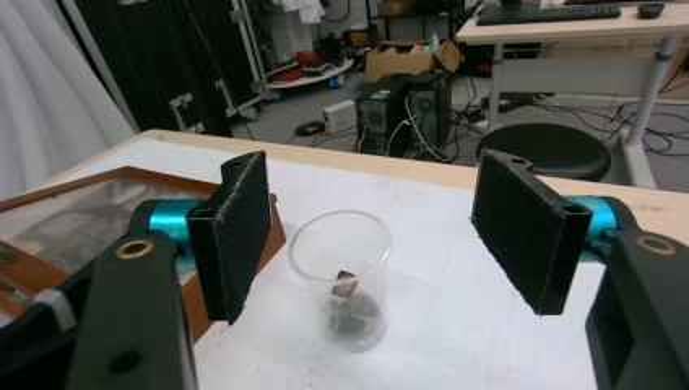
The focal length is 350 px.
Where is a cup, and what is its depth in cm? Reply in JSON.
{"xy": [340, 246], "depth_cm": 27.5}
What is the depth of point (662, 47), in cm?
130.0
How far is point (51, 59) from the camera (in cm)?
149.9
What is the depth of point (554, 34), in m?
1.118
